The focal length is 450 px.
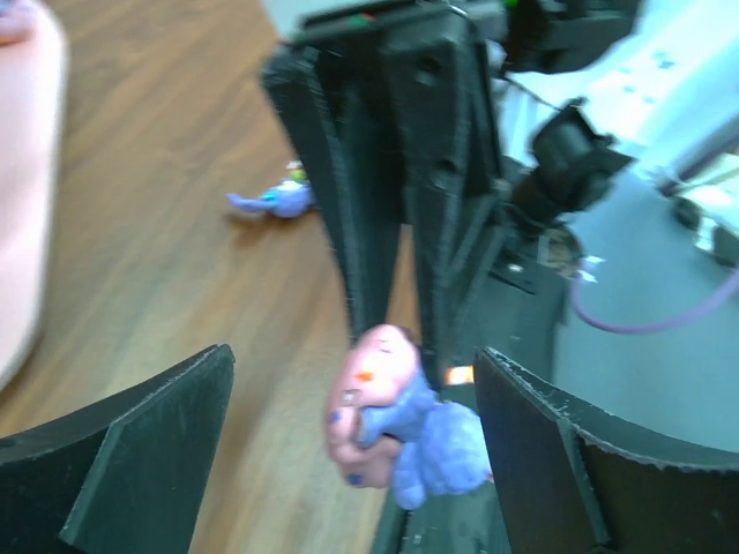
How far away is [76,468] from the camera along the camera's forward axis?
2.70 inches

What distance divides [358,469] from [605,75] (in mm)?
393

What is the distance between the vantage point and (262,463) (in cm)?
29.8

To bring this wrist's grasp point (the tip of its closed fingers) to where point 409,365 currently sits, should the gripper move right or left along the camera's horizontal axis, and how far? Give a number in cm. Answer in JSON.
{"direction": "right", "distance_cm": 1.9}

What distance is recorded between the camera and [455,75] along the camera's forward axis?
12.8 centimetres

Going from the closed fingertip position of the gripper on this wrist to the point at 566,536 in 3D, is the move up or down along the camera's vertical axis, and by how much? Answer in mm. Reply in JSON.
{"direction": "down", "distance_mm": 22}

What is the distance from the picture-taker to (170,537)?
0.101 metres

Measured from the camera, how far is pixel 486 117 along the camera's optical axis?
161mm

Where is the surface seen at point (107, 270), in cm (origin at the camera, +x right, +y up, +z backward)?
(-19.1, 0.7, -31.7)

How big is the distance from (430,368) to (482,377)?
0.105ft

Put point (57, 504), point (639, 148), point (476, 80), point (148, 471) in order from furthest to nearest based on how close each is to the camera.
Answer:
1. point (639, 148)
2. point (476, 80)
3. point (148, 471)
4. point (57, 504)

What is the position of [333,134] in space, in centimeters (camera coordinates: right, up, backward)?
(-1.5, 5.0, -15.2)

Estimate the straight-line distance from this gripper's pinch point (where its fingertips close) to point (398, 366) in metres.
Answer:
0.017

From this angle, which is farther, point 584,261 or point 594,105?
point 584,261

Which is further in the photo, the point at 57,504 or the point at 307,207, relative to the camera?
the point at 307,207

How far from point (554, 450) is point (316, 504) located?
0.255 meters

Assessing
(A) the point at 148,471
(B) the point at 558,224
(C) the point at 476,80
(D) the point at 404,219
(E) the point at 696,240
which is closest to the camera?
(A) the point at 148,471

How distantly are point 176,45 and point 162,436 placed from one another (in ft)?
1.555

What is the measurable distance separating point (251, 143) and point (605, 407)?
43.0 centimetres

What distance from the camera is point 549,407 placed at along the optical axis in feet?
0.302

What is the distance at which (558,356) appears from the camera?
44.7 cm

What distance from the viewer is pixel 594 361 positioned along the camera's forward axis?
46.5cm

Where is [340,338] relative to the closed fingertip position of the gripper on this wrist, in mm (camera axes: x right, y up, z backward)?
(-22, -23, -218)

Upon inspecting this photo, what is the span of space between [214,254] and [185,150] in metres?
0.108

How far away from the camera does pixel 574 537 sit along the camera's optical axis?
0.077 meters

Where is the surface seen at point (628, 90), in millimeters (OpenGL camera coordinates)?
(211, 159, -372)
